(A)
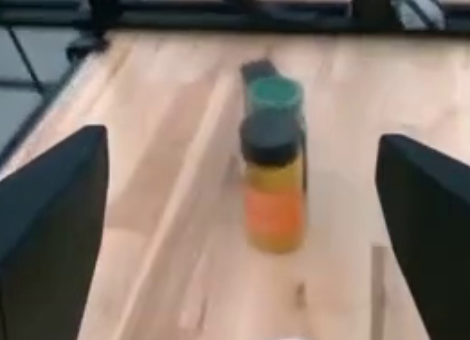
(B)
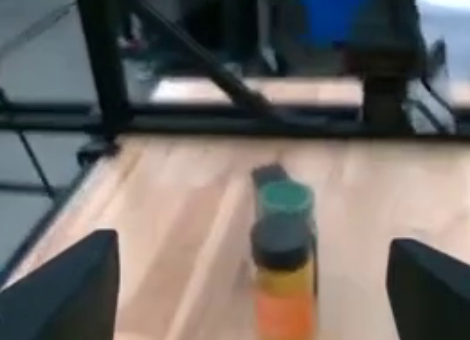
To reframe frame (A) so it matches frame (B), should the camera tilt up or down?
Up
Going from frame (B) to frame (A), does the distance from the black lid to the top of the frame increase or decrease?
Decrease
